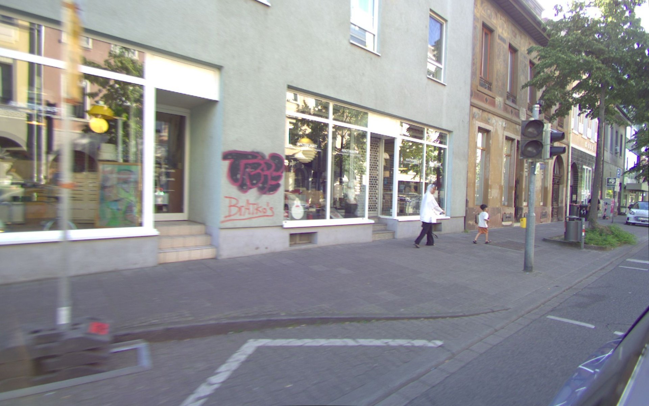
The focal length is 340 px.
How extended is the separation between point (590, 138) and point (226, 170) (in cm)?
2701

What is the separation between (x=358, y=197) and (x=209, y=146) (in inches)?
207

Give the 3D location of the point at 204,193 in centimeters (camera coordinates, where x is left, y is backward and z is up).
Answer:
(225, -652, 10)

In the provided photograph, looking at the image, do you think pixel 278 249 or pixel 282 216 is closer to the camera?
pixel 278 249

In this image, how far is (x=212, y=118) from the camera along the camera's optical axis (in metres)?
6.26

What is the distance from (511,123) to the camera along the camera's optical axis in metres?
14.3

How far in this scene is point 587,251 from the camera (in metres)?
9.01

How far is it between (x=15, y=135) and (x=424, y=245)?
12.1 metres

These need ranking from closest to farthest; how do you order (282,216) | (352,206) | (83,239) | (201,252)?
(83,239), (201,252), (282,216), (352,206)

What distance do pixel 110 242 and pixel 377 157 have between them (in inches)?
276

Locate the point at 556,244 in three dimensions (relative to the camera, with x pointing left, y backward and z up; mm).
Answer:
(-6921, -9836, -1288)

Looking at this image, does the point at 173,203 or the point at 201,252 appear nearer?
the point at 201,252

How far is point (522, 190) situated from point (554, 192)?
441 centimetres

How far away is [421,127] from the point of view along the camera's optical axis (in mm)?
10992

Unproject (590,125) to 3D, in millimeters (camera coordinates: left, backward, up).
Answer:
(-18714, -23214, 4884)

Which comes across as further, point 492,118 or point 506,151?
point 506,151

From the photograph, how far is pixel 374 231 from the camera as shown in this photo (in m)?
8.77

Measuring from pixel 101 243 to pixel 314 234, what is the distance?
4.07 meters

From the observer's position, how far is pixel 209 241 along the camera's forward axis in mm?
6221

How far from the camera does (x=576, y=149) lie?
21.1 metres

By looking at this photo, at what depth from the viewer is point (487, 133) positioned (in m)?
13.4

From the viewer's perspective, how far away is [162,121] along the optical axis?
28.5 ft

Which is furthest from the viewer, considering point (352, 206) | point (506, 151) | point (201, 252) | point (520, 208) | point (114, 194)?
point (520, 208)
